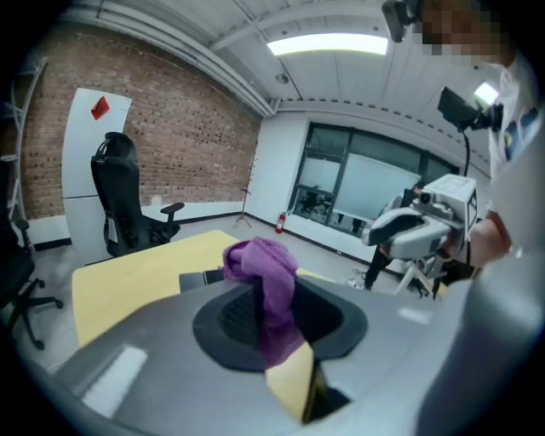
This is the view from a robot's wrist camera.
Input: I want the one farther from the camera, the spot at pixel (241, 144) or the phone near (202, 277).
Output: spot at pixel (241, 144)
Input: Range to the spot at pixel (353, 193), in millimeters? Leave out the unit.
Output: 2360
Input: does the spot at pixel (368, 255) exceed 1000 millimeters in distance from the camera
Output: Yes
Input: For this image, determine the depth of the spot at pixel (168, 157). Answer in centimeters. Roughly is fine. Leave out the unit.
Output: 141
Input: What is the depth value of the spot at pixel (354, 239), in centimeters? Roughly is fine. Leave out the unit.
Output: 227
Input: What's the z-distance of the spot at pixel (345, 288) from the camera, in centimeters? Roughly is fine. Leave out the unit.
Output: 7
